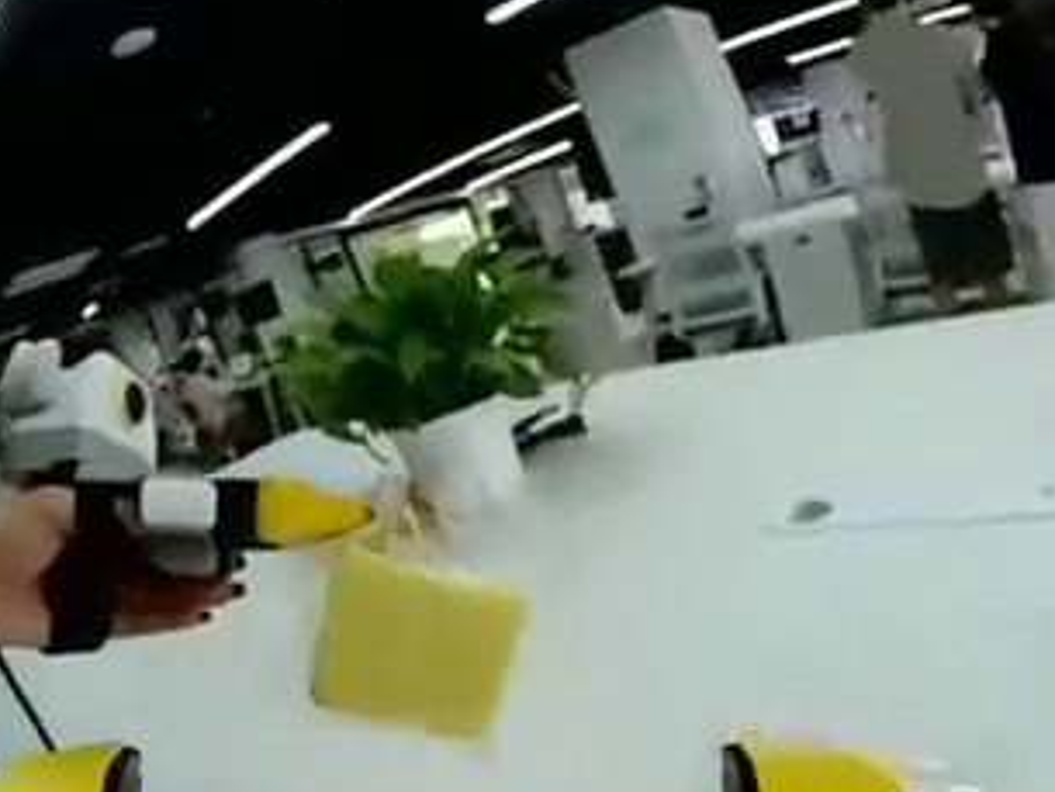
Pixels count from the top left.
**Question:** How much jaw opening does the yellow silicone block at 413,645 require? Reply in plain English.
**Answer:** Best guess: 8 cm.

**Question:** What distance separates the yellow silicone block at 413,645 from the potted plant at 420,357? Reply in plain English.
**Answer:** roughly 51 cm

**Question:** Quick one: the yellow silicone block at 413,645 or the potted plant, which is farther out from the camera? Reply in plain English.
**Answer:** The potted plant is deeper.

